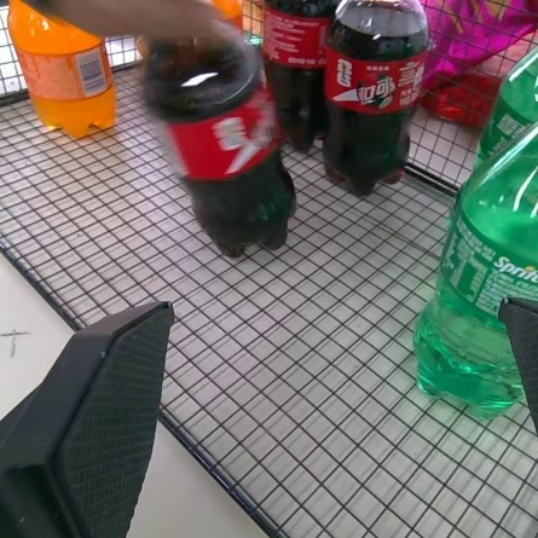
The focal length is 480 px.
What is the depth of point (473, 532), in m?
0.190
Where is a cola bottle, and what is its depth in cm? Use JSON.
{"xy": [377, 45], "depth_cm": 26.7}
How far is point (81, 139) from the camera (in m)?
0.374
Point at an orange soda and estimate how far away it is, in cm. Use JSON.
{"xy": [63, 61], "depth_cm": 33.0}
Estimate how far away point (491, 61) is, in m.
0.417
